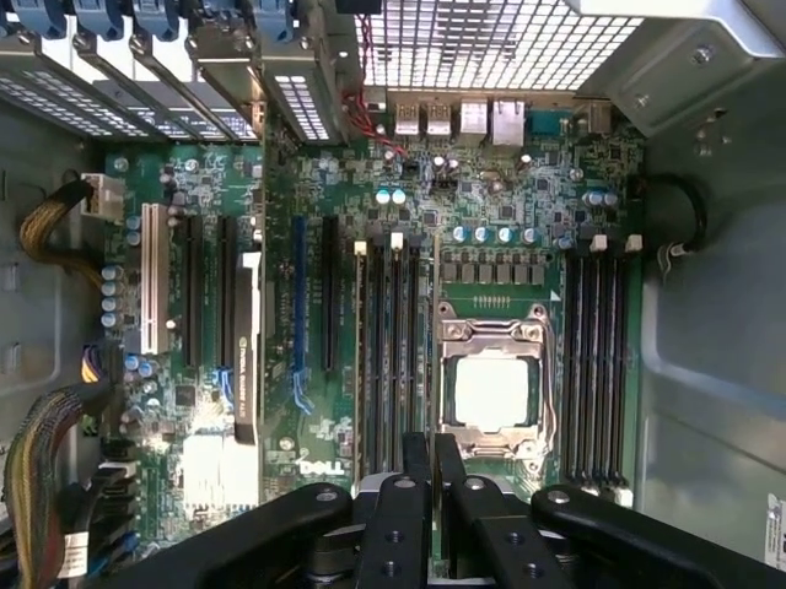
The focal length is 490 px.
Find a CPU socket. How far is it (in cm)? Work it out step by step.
Location: (498, 411)
Edges: (441, 390), (552, 387)
Span in the image = sqrt((552 - 441)^2 + (390 - 387)^2) = 111 px
Real span ≈ 6.6 cm
Depth = focal length * real span / span in the image = 490 * 6.6 / 111 = 29.1 cm
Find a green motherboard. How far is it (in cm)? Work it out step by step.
Location: (359, 239)
Edges: (122, 342), (637, 302)
Span in the image = sqrt((637 - 122)^2 + (342 - 302)^2) = 517 px
Real span ≈ 30.7 cm
Depth = focal length * real span / span in the image = 490 * 30.7 / 517 = 29.1 cm
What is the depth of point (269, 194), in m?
0.219
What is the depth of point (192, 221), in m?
0.276
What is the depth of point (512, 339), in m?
0.285
